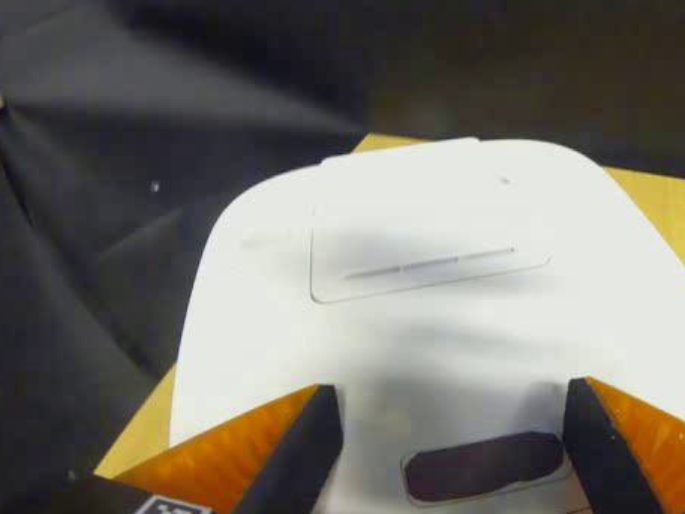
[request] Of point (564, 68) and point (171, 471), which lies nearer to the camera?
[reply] point (171, 471)
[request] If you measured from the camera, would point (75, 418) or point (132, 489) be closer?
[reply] point (132, 489)
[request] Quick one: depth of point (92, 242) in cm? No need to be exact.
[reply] 65 cm
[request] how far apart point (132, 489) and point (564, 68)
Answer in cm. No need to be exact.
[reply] 46 cm
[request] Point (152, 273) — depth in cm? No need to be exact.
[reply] 73 cm
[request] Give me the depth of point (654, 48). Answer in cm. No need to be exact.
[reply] 31 cm
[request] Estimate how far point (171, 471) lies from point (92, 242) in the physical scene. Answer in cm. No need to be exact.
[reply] 64 cm
